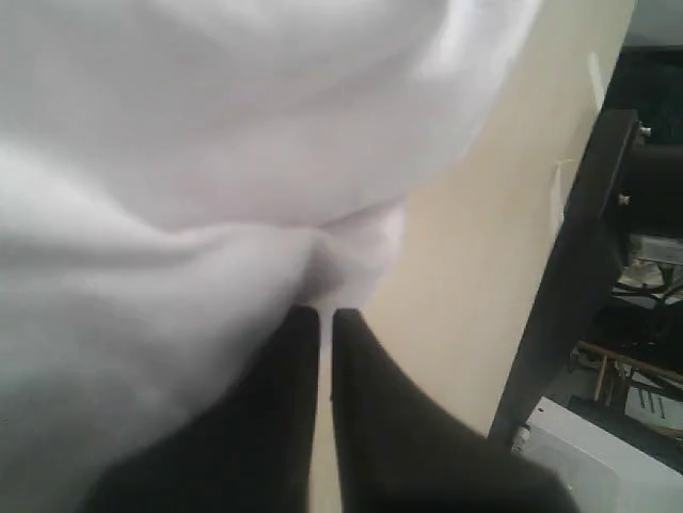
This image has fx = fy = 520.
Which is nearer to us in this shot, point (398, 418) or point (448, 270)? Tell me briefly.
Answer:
In the depth comparison of point (398, 418) and point (448, 270), the closer one is point (398, 418).
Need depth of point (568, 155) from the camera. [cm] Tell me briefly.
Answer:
Point (568, 155) lies at roughly 39 centimetres from the camera.
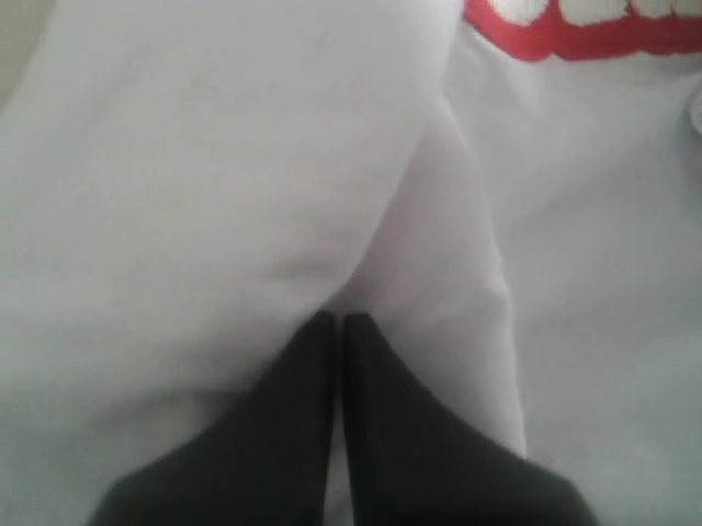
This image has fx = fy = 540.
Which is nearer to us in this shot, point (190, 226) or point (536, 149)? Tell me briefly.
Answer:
In the depth comparison of point (190, 226) and point (536, 149), the closer one is point (190, 226).
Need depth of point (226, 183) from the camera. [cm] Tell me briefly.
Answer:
Point (226, 183) lies at roughly 13 centimetres from the camera.
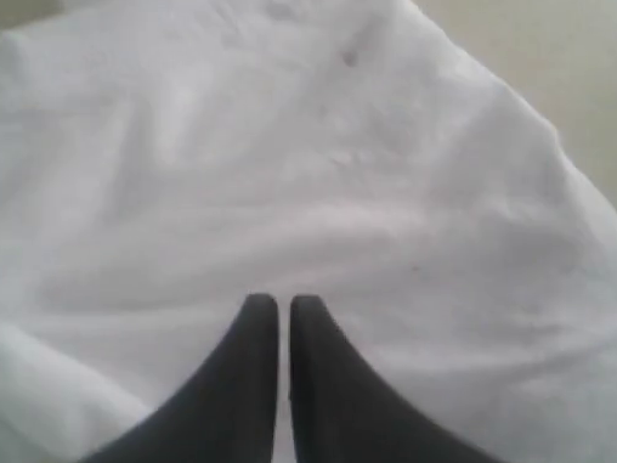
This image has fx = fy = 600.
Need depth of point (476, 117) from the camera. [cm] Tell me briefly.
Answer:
Point (476, 117) lies at roughly 27 centimetres from the camera.
